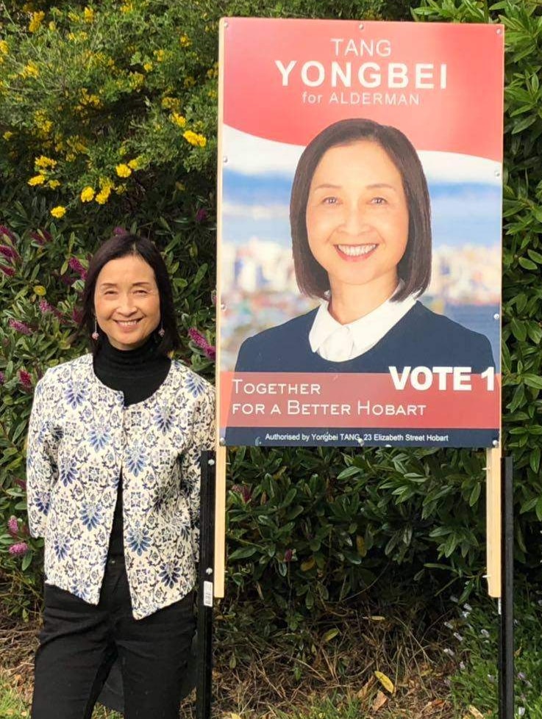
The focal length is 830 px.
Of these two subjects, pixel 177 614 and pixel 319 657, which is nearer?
pixel 177 614

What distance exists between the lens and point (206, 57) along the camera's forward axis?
405cm

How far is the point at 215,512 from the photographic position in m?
2.68

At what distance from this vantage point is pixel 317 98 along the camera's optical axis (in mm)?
2662

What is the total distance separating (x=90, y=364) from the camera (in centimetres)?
280

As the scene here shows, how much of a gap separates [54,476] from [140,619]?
58 cm

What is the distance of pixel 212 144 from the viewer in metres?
3.86

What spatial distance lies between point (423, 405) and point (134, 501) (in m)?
0.97

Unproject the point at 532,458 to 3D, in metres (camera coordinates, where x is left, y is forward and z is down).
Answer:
(-1.02, 3.26, 0.39)

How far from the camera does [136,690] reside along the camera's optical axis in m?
2.61

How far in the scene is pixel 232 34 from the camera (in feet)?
8.64

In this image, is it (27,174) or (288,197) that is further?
(27,174)

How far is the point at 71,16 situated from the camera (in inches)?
163

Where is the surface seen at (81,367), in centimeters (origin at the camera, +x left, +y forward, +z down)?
(63, 279, 3)

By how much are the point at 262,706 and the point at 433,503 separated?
1379mm

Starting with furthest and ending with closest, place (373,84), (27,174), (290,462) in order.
(27,174) → (290,462) → (373,84)

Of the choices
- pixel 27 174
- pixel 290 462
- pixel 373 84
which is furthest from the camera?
pixel 27 174

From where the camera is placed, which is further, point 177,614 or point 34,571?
point 34,571

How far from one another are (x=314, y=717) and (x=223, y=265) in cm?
226

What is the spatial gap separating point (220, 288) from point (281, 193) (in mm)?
364

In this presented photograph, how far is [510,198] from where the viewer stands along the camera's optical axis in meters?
3.26

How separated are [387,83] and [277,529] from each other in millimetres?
2028

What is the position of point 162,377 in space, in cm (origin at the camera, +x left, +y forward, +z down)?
(36, 276, 6)
